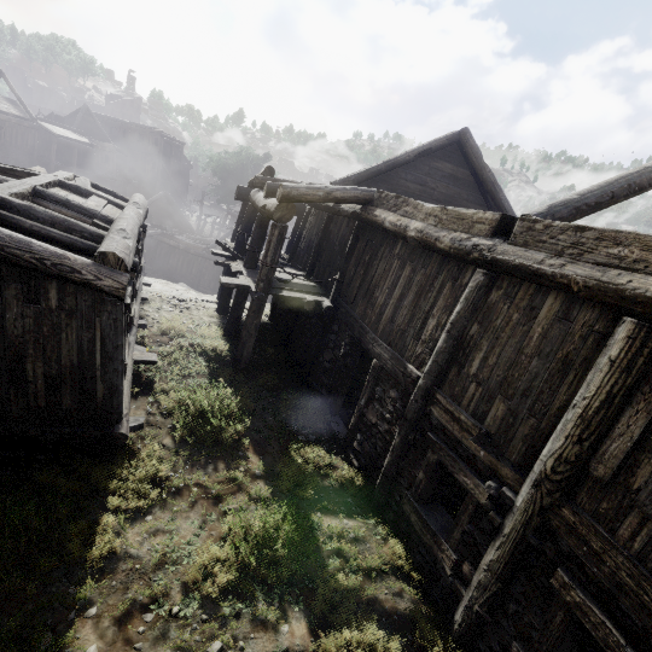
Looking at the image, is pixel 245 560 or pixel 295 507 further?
pixel 295 507

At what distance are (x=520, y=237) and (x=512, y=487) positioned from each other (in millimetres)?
3447

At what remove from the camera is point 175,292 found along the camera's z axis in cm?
1630

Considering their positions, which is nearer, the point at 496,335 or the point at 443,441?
the point at 496,335

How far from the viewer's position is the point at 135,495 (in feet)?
19.0

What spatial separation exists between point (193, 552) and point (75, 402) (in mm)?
3005

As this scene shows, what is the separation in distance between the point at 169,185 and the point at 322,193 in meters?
52.0

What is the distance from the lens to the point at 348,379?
385 inches

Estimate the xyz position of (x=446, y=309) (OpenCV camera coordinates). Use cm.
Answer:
(206, -26, 680)

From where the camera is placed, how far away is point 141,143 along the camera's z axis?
159 feet

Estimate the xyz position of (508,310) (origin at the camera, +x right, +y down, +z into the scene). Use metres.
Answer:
(2.59, -0.20, 5.67)

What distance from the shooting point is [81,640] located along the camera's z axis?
12.9 feet

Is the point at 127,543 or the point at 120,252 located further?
the point at 120,252

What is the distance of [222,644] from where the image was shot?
170 inches

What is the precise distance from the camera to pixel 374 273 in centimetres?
928

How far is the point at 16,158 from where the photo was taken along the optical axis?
1383 inches

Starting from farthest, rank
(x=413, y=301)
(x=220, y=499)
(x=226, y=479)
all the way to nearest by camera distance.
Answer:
(x=413, y=301), (x=226, y=479), (x=220, y=499)

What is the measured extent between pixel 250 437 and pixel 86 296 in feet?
14.2

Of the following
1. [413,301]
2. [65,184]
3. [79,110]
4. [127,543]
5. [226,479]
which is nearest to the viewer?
[127,543]

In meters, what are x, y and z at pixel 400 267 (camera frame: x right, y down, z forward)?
(1.57, -1.23, 8.41)

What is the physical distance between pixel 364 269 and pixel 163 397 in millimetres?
5585

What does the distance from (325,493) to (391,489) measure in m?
1.26

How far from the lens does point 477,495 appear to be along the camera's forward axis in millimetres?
5335
